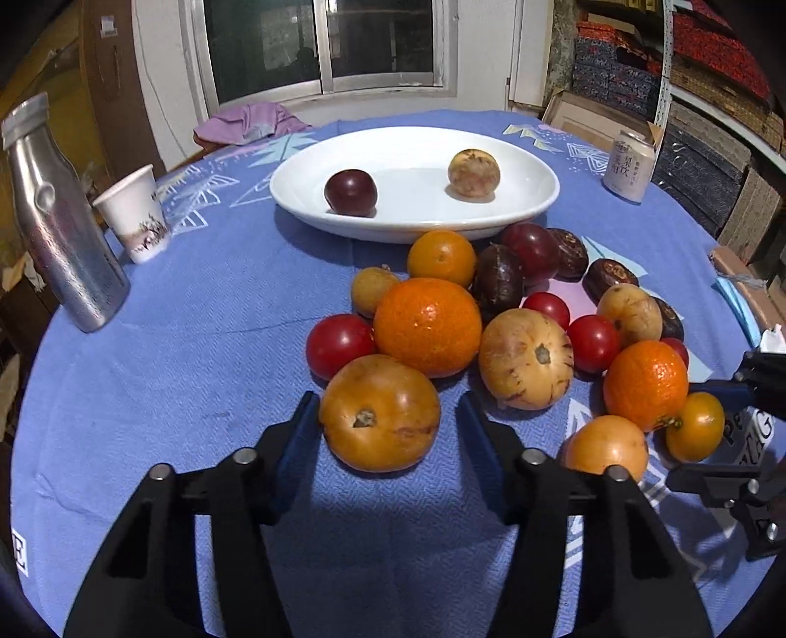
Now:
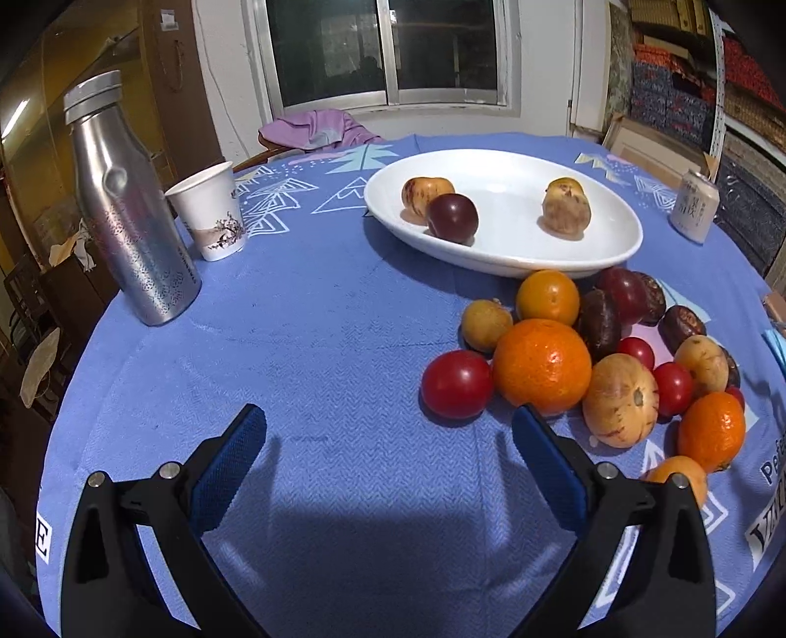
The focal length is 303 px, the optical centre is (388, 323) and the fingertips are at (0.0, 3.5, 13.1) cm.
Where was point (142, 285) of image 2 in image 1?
[75, 293]
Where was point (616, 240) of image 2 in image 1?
[529, 198]
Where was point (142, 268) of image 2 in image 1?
[73, 277]
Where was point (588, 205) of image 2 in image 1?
[495, 164]
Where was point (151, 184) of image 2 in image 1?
[76, 197]
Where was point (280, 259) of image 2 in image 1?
[198, 254]
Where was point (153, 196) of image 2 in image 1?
[79, 207]
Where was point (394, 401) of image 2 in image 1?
[287, 373]
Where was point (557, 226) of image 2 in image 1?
[464, 190]
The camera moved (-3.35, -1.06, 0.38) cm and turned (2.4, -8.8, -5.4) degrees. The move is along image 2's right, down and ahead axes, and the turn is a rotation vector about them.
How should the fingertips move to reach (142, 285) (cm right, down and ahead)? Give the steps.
Same point in image 1: (75, 293)
Lens distortion: too large to triangulate
Depth by eye ~ 17.8 cm
Right of the camera ~ -19.4 cm
Down from the camera ~ -3.0 cm
From the fingertips = (right, down, depth) - fingertips = (-19.4, -3.0, 17.8) - (0.0, 3.5, 13.1) = (-19.4, -6.5, 4.7) cm
If I closed now, would that point be between the fingertips? no
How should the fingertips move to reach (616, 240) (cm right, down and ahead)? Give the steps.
Same point in image 1: (529, 198)
Lens distortion: too large to triangulate
Depth by eye ~ 19.8 cm
Right of the camera ~ 19.6 cm
Down from the camera ~ -7.1 cm
From the fingertips = (right, down, depth) - fingertips = (19.6, -7.1, 19.8) - (0.0, 3.5, 13.1) = (19.6, -10.6, 6.7) cm
If I closed now, would that point be between the fingertips? no
